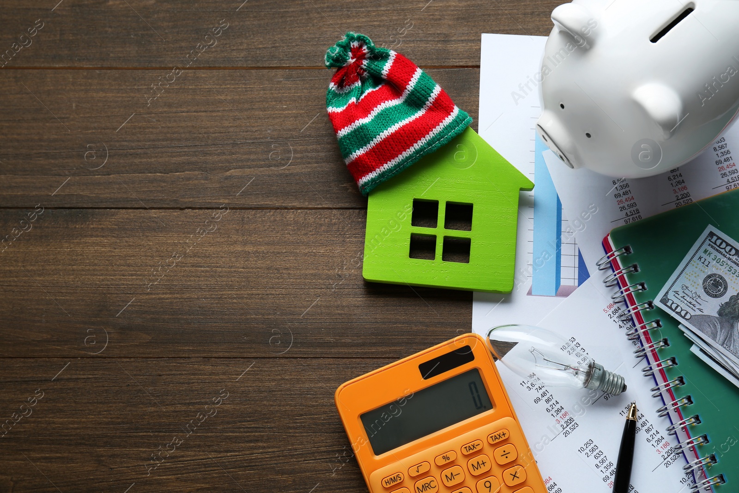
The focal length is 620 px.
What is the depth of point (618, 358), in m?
0.435
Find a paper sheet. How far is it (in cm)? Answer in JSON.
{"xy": [545, 211], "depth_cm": 44.7}
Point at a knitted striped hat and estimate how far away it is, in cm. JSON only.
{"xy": [386, 111], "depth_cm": 43.8}
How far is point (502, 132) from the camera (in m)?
0.454
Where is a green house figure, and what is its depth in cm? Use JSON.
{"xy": [446, 220], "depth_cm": 45.3}
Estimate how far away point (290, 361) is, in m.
0.441
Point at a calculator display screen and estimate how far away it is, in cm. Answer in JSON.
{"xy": [427, 411], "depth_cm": 41.9}
